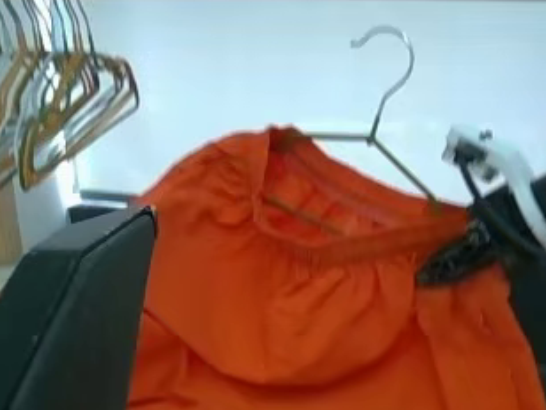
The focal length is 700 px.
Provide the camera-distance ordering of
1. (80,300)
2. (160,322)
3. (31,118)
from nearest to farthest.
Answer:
(80,300)
(160,322)
(31,118)

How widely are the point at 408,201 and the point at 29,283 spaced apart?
493 mm

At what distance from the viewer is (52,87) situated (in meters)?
0.743

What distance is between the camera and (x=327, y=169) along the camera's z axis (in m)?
0.577

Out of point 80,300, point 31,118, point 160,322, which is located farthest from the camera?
point 31,118

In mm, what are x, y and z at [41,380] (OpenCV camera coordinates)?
(-22, 17, 67)

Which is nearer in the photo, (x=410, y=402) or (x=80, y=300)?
(x=80, y=300)

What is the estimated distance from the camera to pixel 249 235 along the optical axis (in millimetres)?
557

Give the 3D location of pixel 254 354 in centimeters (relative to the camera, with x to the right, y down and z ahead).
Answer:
(-1.4, 11.1, 52.4)

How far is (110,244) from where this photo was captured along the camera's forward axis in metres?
0.088

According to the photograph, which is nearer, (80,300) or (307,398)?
(80,300)

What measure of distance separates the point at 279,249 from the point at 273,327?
0.205 feet

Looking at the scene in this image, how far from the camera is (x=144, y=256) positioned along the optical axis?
10.3cm

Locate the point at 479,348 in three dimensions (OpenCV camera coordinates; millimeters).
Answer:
(154, 107, 512)

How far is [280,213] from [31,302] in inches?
19.60

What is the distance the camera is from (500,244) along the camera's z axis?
49.9cm

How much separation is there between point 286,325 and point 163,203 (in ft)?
0.431

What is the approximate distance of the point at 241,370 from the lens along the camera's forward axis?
1.690ft

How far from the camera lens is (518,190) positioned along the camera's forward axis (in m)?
0.487

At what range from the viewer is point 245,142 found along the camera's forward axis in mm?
554

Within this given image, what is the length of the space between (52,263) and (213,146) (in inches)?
18.84

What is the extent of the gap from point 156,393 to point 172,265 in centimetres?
9.5

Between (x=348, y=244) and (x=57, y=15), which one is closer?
(x=348, y=244)
